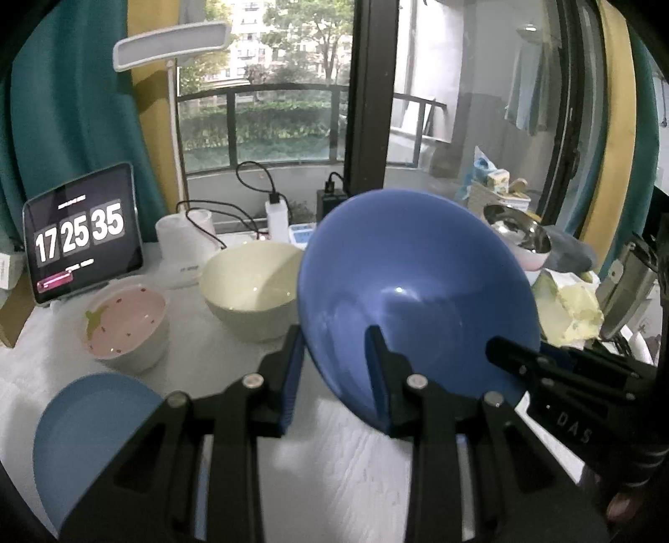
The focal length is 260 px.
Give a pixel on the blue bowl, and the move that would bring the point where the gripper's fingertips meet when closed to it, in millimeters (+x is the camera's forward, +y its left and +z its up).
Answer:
[418, 293], offset (74, -72, 15)

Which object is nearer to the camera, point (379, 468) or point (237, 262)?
point (379, 468)

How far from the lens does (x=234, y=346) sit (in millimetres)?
245

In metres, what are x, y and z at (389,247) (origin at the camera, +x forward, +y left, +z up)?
(0.194, -0.044, 0.017)

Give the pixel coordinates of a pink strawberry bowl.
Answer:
(126, 322)

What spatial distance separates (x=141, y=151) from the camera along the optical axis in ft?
0.890

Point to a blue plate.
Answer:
(96, 435)

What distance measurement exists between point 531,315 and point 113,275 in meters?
0.495

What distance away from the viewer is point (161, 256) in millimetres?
355

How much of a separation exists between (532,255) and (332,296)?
0.261m

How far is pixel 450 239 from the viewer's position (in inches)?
7.45

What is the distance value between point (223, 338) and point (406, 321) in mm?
187

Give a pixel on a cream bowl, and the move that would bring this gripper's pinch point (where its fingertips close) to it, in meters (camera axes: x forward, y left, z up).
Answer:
(251, 288), offset (0.172, 0.099, 0.011)

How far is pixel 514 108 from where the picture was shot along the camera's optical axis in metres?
0.504

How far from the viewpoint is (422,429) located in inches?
2.24

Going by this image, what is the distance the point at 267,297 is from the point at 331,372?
0.708 feet

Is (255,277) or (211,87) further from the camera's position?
(211,87)

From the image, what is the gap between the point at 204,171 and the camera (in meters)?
0.460

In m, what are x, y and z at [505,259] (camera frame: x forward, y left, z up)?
(0.167, -0.134, 0.008)

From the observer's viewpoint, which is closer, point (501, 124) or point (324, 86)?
point (324, 86)

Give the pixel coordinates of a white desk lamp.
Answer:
[172, 44]

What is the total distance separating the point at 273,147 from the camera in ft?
1.569

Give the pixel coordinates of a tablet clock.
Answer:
[82, 234]
